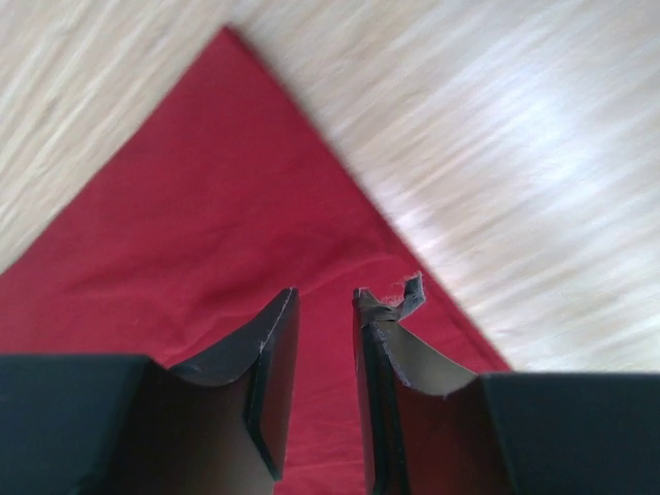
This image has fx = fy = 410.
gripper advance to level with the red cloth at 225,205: 0.098 meters
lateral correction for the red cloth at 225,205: Left
